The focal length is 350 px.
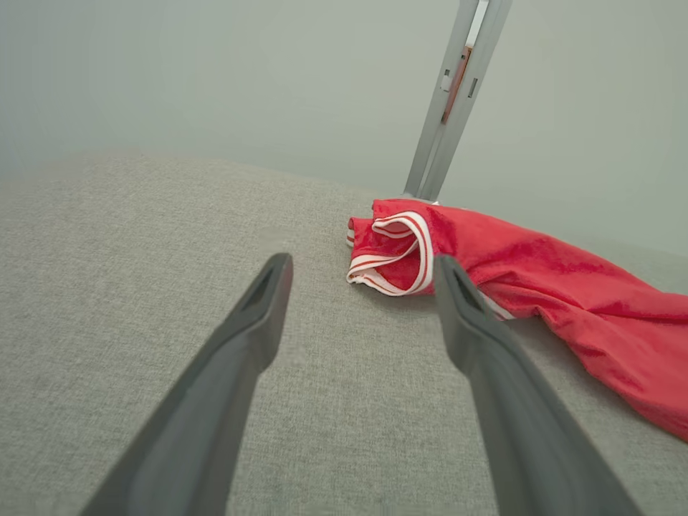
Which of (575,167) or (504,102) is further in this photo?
(575,167)

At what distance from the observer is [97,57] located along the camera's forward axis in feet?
2.14

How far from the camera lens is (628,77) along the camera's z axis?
0.62m

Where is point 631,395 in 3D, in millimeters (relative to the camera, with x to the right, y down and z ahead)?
(186, 89, 218)

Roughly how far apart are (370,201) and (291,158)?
393mm

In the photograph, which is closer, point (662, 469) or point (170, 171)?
point (662, 469)

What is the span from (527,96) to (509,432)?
2.468 feet

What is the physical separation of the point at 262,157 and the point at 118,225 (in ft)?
1.64

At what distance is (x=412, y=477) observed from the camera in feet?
0.59

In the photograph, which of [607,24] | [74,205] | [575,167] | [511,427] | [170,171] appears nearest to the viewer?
[511,427]

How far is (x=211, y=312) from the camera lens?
233mm

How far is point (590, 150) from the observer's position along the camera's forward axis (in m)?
0.70

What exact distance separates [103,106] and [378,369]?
81.0cm

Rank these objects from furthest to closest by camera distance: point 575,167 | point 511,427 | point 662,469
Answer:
point 575,167 → point 662,469 → point 511,427

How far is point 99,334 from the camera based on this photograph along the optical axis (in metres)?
0.21

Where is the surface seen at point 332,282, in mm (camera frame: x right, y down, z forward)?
(-9, 19, 279)

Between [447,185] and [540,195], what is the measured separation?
0.696 feet

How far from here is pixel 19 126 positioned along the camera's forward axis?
2.408 feet

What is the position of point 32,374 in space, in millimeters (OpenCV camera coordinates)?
(-166, 62, 184)

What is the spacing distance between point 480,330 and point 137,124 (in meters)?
0.85

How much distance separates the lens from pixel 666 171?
724 millimetres

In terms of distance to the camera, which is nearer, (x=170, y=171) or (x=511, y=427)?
(x=511, y=427)

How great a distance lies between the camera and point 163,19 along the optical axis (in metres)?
0.61
